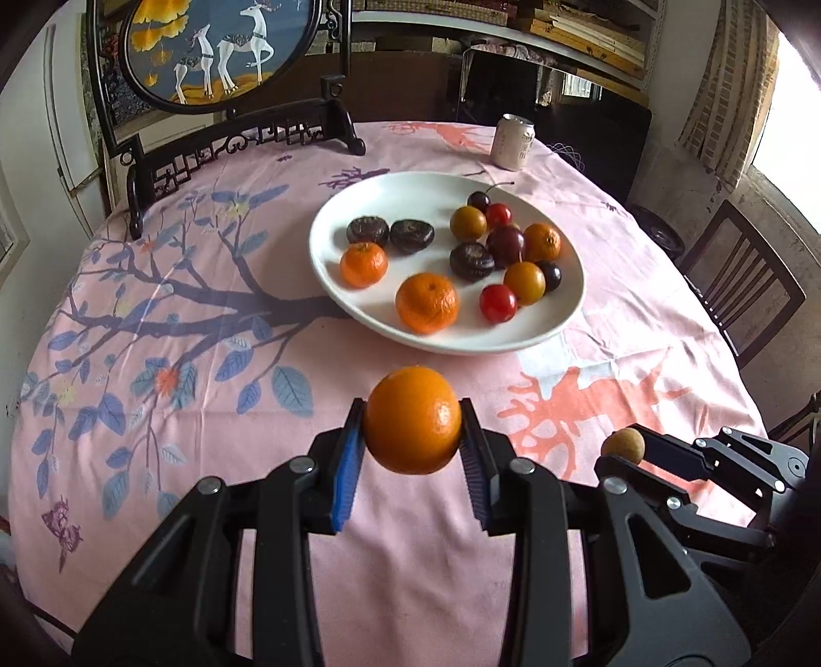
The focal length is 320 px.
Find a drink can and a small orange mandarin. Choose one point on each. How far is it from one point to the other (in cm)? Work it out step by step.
Drink can: pixel (514, 135), depth: about 41.8 cm
Small orange mandarin: pixel (363, 265), depth: about 24.0 cm
Difference in the image plane: about 32.6 cm
Depth difference = 41.8 - 24.0 = 17.8 cm
Straight-line distance = sqrt(difference in the image plane^2 + depth difference^2) = sqrt(32.6^2 + 17.8^2) = 37.1 cm
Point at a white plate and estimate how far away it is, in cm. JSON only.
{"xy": [420, 195], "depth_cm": 34.5}
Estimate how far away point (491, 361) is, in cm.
23.5
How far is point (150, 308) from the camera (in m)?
0.235
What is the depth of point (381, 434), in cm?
10.3
